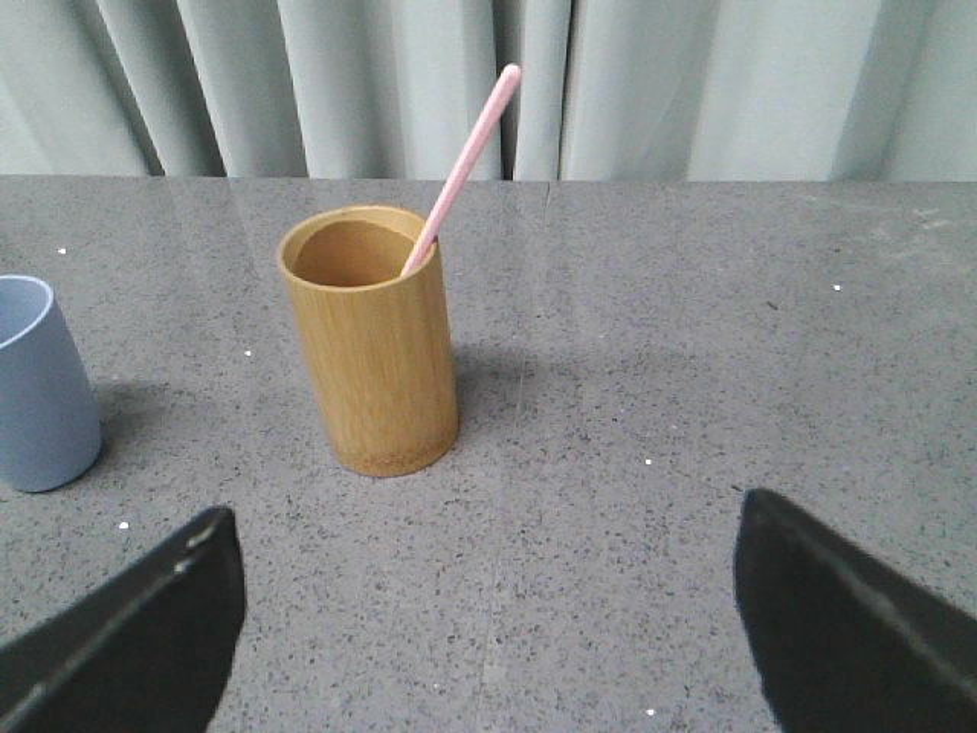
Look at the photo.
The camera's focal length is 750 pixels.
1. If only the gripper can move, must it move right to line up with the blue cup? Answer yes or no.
No
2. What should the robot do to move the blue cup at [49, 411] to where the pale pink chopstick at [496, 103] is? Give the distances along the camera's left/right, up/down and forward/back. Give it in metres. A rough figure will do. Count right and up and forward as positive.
0.23, 0.14, -0.08
